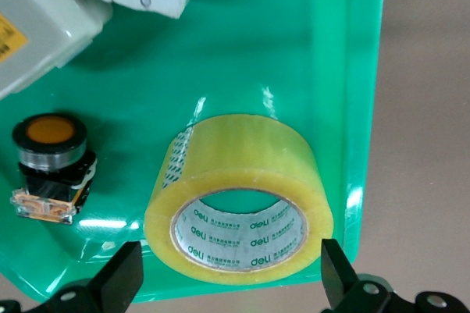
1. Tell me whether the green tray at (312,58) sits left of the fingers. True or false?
False
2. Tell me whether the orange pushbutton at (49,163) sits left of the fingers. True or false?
True
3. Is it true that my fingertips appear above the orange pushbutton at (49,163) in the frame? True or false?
False
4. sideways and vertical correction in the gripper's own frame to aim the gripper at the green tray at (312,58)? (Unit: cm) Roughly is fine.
right by 4 / up by 10
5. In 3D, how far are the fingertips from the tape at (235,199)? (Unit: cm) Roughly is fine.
6
